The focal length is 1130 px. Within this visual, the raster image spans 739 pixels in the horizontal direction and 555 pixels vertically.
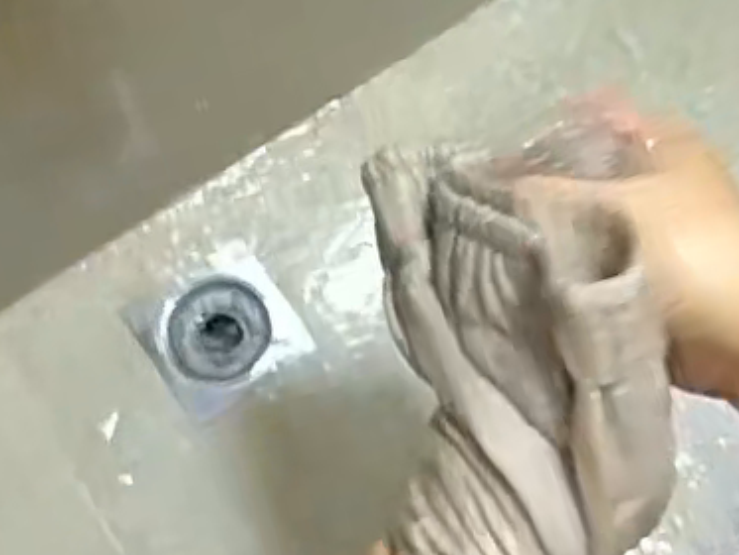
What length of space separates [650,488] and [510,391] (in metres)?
0.053

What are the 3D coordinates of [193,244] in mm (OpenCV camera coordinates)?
(-124, -23, 791)

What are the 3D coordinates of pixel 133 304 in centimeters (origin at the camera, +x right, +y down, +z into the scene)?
(-16.4, 1.9, 78.0)

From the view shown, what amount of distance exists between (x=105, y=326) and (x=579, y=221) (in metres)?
0.498

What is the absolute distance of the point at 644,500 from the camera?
35.3 cm

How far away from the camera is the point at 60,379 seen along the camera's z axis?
2.507 feet

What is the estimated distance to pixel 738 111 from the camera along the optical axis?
2.742 ft

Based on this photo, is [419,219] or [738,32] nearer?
[419,219]

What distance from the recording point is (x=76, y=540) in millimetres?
731

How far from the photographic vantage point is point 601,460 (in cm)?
34.2

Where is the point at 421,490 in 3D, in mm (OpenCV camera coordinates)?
(18, 73, 384)

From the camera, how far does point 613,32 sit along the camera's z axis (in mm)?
820

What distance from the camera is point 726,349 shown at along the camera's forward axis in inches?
13.66

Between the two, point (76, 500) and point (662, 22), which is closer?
point (76, 500)

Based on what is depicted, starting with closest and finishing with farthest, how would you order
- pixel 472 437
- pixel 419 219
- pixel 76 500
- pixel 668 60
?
pixel 472 437
pixel 419 219
pixel 76 500
pixel 668 60

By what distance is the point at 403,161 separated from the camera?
40.5 cm

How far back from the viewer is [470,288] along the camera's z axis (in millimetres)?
365

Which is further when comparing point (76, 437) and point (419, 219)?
point (76, 437)

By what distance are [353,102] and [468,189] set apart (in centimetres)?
45.9

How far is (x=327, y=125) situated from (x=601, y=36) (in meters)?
0.208

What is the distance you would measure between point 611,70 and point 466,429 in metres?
0.514

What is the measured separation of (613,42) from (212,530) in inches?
17.49

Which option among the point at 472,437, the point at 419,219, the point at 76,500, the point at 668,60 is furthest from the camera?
the point at 668,60
